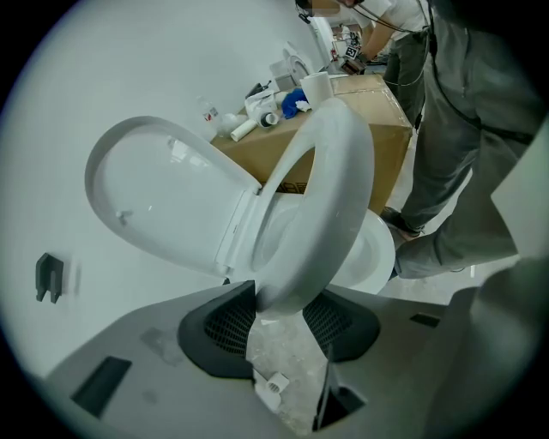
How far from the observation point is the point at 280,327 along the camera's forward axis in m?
0.654

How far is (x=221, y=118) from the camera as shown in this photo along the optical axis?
1.520ft

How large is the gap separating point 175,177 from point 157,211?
0.115 m

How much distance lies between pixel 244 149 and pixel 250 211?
0.233m

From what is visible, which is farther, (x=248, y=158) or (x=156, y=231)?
(x=248, y=158)

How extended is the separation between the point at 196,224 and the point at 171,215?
8.3cm

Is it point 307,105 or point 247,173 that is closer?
point 307,105

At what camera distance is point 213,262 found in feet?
1.382

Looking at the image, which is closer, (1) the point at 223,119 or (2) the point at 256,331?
(1) the point at 223,119

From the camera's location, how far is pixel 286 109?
37.0 centimetres

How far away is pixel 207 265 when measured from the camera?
0.404m

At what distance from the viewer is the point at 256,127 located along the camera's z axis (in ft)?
1.434

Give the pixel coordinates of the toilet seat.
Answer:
[334,188]

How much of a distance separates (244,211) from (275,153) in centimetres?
24.1

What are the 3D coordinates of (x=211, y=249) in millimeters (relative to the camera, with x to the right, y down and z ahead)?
(-231, 112, 421)

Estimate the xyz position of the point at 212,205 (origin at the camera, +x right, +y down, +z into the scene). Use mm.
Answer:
(-228, -46, 427)

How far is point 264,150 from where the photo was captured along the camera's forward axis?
39.9cm

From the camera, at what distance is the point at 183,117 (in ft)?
1.429
